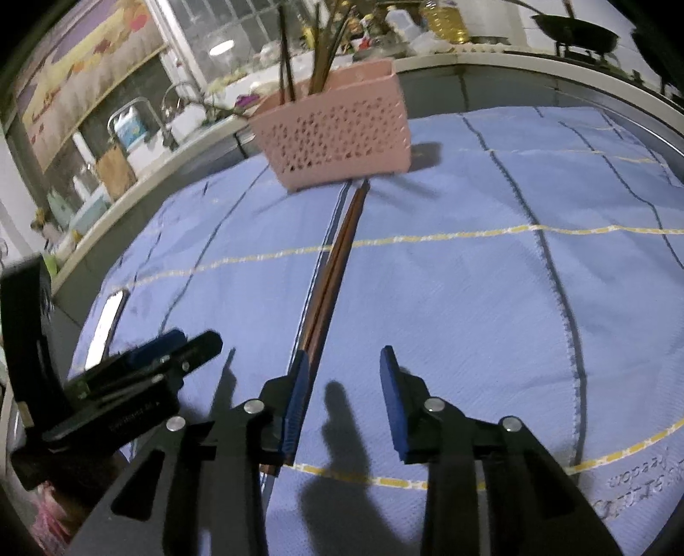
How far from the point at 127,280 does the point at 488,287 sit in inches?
19.10

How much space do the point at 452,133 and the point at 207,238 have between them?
1.156ft

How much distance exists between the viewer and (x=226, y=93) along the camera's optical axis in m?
0.822

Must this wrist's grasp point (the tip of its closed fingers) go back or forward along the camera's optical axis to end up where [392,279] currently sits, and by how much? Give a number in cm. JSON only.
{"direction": "forward", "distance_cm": 4.1}

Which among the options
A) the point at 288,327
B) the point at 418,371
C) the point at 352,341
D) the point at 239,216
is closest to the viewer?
the point at 418,371

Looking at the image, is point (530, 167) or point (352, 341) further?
point (530, 167)

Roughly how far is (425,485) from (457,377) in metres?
0.057

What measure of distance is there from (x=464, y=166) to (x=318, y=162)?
0.504 ft

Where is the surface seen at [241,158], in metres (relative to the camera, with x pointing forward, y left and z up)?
(0.629, 0.290, 0.378)

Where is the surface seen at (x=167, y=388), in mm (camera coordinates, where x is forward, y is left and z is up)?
(98, 85, -46)

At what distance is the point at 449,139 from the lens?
279 mm

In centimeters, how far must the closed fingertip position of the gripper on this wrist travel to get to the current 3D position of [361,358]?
1.7

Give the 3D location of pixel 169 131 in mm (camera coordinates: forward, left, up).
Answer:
(739, 715, 653)

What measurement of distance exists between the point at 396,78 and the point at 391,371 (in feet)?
0.799

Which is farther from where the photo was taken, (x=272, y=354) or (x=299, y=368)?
(x=272, y=354)

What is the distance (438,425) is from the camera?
70 millimetres

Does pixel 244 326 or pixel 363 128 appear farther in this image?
pixel 363 128

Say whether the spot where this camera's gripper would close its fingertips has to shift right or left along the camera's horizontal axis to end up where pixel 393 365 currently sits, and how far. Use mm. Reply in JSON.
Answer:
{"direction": "right", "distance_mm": 18}

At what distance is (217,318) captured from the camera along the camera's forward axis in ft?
0.655

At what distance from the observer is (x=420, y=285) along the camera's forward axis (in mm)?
160

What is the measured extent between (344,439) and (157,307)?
0.252 meters

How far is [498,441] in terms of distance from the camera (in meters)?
0.062

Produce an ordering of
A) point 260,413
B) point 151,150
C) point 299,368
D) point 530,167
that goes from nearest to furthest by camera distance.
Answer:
point 260,413, point 299,368, point 530,167, point 151,150

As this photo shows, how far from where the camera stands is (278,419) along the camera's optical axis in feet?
0.246

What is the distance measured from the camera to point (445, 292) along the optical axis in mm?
151

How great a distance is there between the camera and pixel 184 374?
0.432ft

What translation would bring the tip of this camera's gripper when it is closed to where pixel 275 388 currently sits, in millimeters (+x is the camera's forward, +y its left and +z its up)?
(-39, 27, 1)
